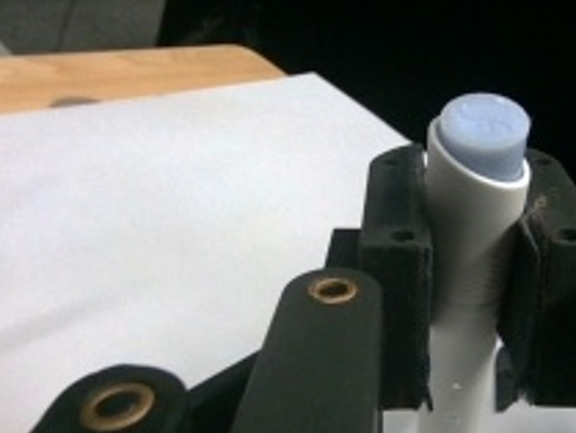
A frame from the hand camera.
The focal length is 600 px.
> Which is further off, pixel column 155, row 20 or pixel column 367, row 136?
Pixel column 155, row 20.
> What's nearer the camera in this picture, pixel column 417, row 42 or pixel column 257, row 142?
Pixel column 257, row 142.
> From where this photo was taken, how far away is pixel column 111, row 48 in meters?
1.86 metres.
> What's the camera's distance to pixel column 75, row 45 in meters?
1.81 metres.
> Would pixel column 312, row 139 be more than 0.3 metres from the camera in this shot? Return a boolean.
True
